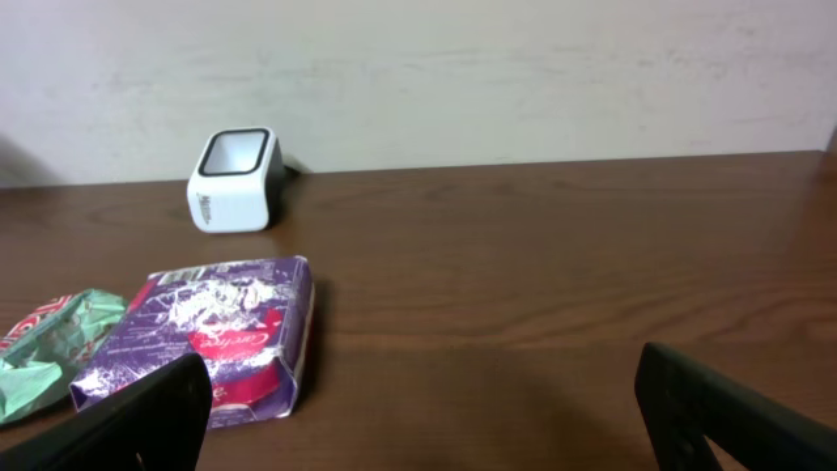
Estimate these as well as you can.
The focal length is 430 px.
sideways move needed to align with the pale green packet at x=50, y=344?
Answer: About 25.1 cm to the left.
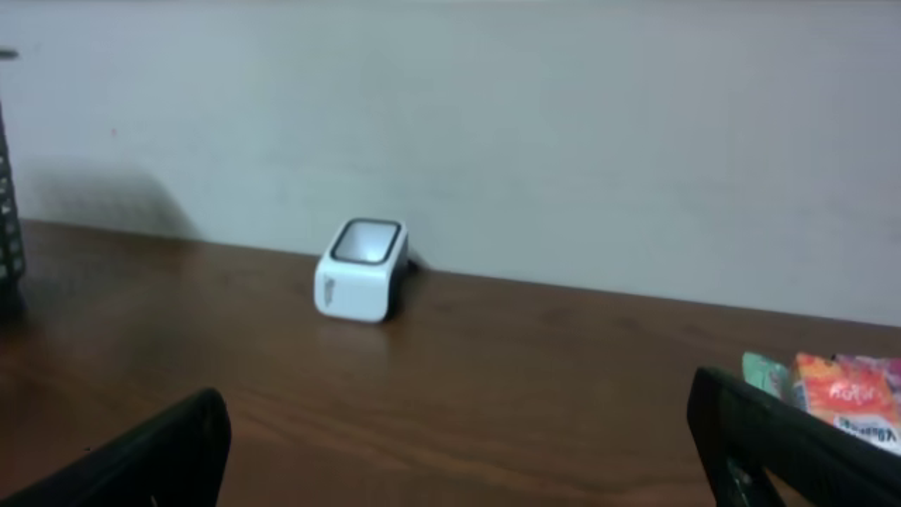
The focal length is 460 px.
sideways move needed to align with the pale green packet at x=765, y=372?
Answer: About 28.1 cm to the right.
